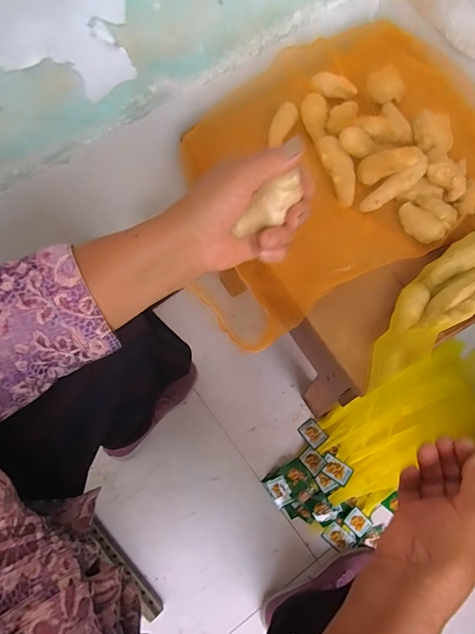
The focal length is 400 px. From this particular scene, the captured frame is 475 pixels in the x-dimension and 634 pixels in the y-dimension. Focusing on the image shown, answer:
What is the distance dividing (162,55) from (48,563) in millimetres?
538

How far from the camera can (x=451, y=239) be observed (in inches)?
18.22

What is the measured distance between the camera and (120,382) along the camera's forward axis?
0.431 metres

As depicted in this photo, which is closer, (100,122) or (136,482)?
(100,122)

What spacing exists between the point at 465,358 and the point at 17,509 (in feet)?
2.906

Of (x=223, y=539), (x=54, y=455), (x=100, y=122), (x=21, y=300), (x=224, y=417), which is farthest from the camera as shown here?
(x=224, y=417)

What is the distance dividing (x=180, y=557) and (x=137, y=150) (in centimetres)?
69.7

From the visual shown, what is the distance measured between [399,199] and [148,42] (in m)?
0.339

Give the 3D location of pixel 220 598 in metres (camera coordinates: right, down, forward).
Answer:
(-0.030, 0.516, 0.683)

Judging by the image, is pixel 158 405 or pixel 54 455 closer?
pixel 54 455

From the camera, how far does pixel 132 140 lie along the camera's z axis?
0.567m

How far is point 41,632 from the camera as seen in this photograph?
0.222 m

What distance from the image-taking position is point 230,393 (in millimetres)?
840

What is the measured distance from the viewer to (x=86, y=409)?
39.9 centimetres

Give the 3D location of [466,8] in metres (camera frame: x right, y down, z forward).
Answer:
(0.300, -0.397, 0.556)

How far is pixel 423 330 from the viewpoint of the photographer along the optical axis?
402 mm

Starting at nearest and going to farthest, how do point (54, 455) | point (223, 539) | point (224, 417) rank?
point (54, 455) < point (223, 539) < point (224, 417)

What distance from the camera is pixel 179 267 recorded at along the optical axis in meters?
0.329

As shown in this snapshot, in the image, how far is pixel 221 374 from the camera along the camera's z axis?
85.1 centimetres

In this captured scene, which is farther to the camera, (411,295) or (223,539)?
(223,539)

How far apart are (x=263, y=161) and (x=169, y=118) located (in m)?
0.325

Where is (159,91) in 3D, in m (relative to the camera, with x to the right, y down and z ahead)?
(-0.097, -0.279, 0.542)

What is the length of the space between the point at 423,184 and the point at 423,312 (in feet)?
0.559
